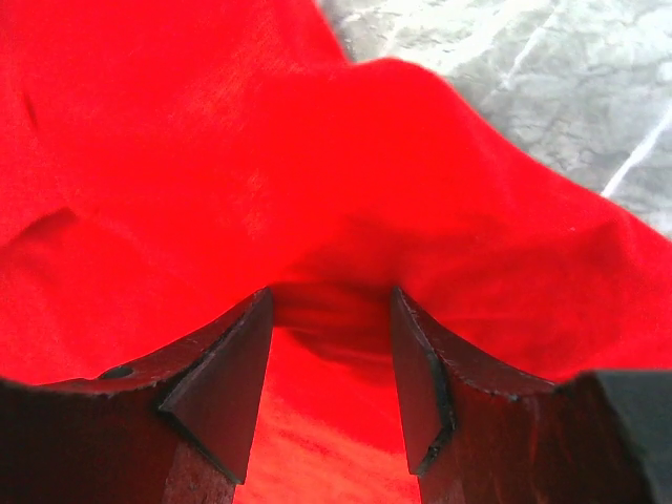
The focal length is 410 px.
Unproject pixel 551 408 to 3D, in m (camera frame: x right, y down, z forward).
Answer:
(0.020, 0.015, 0.039)

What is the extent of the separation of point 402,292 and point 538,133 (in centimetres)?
6.4

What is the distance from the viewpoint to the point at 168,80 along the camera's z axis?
0.134 m

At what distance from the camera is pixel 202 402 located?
0.079 meters

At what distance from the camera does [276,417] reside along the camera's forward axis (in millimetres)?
176

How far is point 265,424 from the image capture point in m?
0.179

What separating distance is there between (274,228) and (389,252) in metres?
0.040

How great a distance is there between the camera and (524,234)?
0.418ft

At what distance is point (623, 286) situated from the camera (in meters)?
0.126

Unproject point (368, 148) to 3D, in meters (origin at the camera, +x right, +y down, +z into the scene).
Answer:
(0.008, -0.033, 0.134)

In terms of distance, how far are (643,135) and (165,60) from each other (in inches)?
5.88

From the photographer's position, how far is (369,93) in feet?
0.422

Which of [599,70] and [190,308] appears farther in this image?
[190,308]

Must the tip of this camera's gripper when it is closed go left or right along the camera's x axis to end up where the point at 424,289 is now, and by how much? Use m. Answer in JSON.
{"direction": "right", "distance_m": 0.033}

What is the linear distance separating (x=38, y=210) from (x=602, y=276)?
0.195 meters

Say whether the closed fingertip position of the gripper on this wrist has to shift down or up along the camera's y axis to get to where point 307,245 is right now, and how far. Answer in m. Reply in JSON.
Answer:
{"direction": "up", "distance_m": 0.020}

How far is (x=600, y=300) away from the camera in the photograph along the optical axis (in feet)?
0.424

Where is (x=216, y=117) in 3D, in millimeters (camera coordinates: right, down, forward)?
(-42, -43, 134)

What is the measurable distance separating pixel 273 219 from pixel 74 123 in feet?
0.244

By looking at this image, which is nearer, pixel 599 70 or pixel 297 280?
pixel 599 70

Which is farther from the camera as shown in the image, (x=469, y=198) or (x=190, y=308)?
(x=190, y=308)

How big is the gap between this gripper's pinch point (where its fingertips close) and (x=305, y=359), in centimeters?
3.1

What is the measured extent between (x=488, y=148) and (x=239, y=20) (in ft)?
0.282

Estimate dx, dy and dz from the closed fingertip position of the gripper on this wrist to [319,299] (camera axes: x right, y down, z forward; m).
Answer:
(-0.004, 0.000, 0.003)

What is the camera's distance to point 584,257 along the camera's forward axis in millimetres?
128
